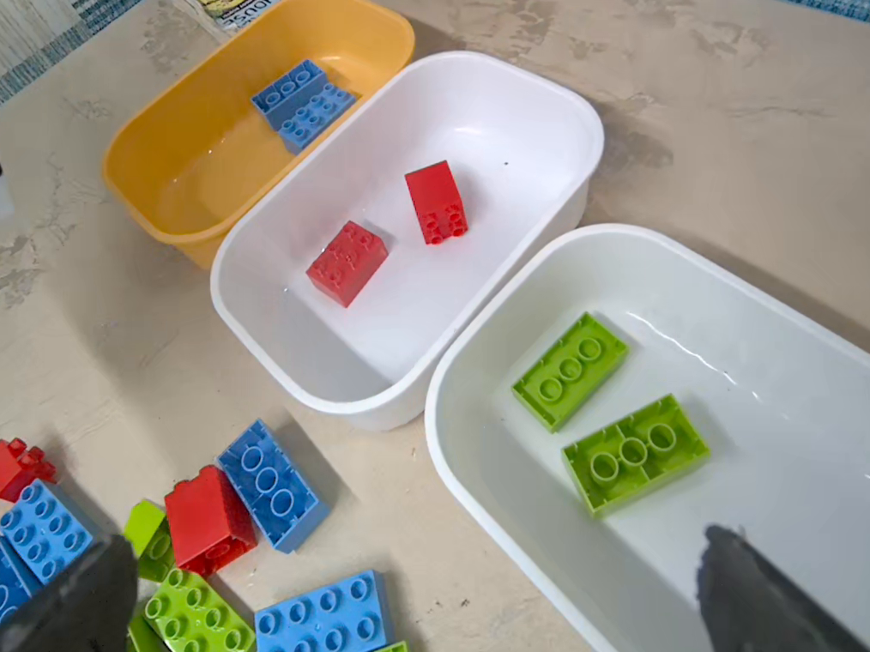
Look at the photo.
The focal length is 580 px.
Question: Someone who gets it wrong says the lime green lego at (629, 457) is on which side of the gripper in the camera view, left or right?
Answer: Left

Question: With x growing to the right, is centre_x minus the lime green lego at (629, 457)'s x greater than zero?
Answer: No

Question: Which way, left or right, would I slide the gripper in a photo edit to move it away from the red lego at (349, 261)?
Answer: Right

